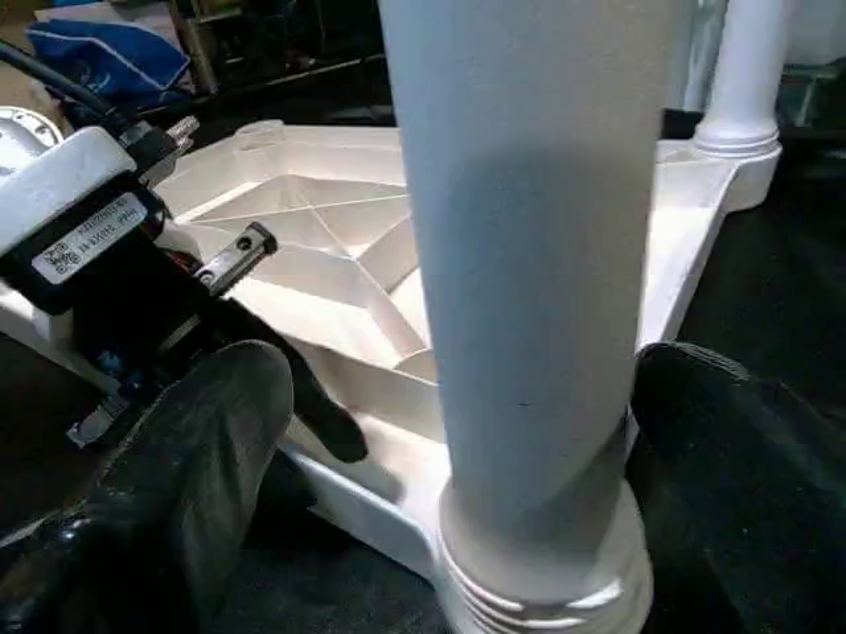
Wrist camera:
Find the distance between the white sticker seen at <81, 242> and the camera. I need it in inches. about 7 inches
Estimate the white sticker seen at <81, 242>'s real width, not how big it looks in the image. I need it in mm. about 11 millimeters
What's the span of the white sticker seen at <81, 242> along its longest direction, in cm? about 4 centimeters
